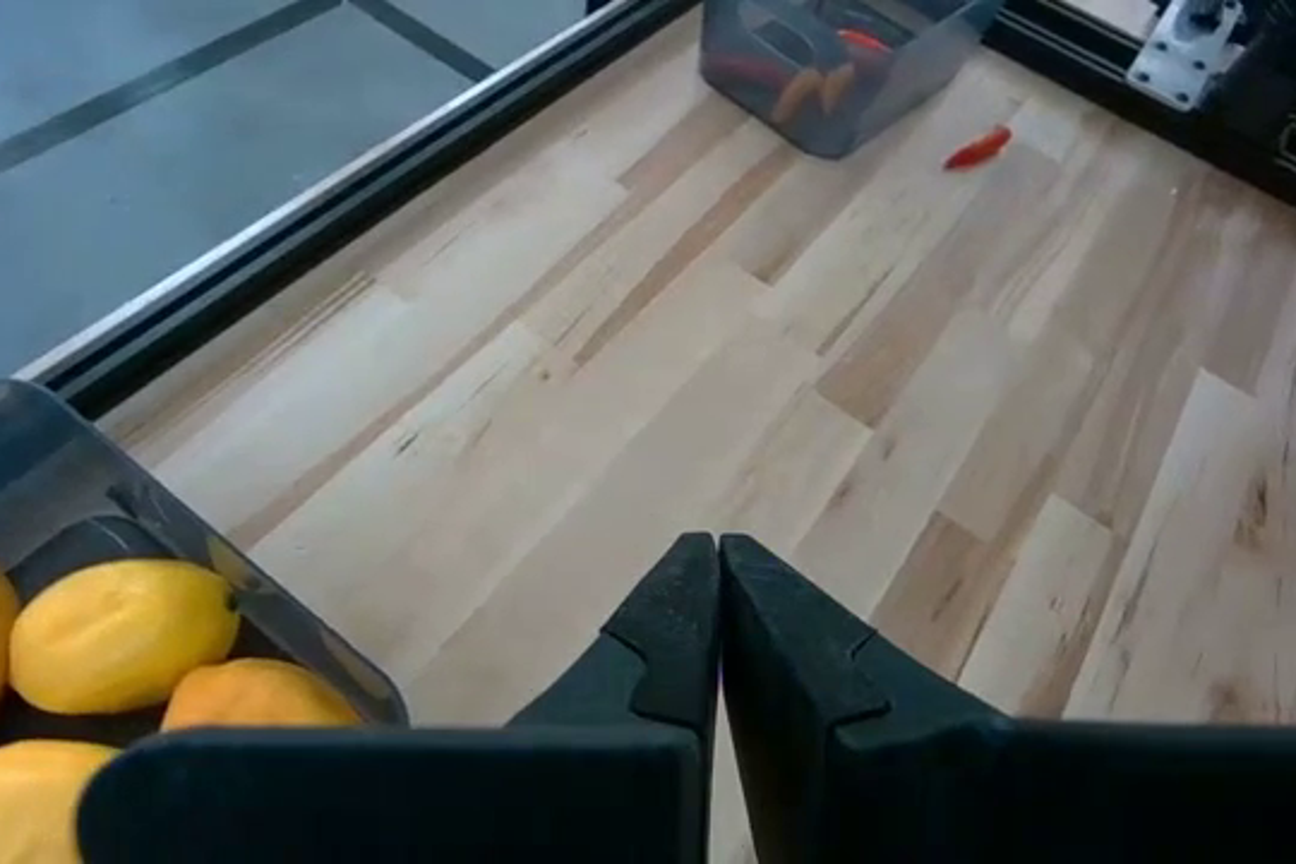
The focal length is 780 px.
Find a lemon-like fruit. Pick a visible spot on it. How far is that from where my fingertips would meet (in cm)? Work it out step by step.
Where the fingertips would meet: at (724, 574), depth ≈ 11.0 cm
Lemon-like fruit: at (133, 622), depth ≈ 25.2 cm
Forward = object depth − fingertip depth = 25.2 − 11.0 = 14.2 cm
Right of the fingertips ≈ -18.0 cm
Down from the fingertips ≈ 4.1 cm
Total distance = √(forward² + right² + down²) = √(14.2² + (-18.0)² + 4.1²) = 23.3 cm
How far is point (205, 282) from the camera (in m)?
0.363
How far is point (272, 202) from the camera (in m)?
1.561
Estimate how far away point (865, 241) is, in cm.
46.3
